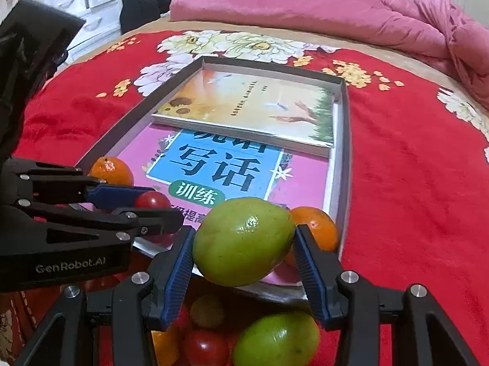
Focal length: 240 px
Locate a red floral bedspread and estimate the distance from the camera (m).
(426, 208), 0.182 m
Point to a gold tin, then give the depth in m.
I can't spot any gold tin.
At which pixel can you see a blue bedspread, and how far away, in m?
I can't spot any blue bedspread.
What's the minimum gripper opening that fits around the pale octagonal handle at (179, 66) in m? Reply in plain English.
I don't see the pale octagonal handle anywhere in the frame.
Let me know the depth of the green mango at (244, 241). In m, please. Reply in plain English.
The depth is 0.097 m.
